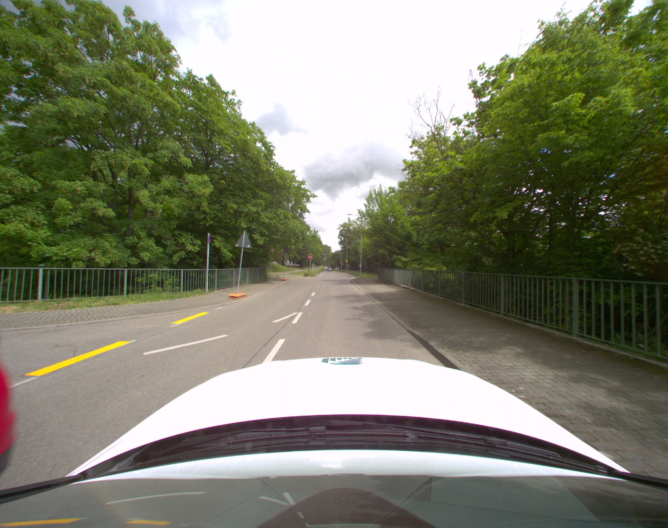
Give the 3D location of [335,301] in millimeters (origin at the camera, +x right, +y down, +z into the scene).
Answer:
(-129, 1633, 10591)

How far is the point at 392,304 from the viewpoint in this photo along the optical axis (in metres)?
9.53

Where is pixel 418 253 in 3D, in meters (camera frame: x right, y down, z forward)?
(6.04, -0.66, 18.88)

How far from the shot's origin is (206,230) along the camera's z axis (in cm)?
1536

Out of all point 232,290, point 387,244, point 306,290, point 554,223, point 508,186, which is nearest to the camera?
point 508,186

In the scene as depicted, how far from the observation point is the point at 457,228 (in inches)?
328

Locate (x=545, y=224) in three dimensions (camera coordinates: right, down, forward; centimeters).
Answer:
(607, -110, 734)

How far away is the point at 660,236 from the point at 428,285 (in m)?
8.11

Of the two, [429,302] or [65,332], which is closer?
[65,332]

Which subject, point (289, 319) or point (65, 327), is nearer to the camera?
point (65, 327)

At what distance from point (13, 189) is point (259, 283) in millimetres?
11579

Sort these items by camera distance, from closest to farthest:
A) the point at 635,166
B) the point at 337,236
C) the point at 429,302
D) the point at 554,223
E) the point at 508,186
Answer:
the point at 635,166 < the point at 508,186 < the point at 554,223 < the point at 429,302 < the point at 337,236

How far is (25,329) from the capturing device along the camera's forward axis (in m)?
1.50

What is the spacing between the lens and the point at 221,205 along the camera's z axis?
14442 mm

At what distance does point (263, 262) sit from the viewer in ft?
66.3

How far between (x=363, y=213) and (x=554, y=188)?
761 inches

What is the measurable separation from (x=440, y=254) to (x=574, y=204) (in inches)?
505

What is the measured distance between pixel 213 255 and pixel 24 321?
1871 centimetres

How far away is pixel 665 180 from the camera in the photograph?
447cm

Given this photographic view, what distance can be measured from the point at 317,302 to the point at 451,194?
20.2ft

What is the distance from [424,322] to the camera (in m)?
6.35

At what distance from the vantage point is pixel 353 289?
15.6 metres
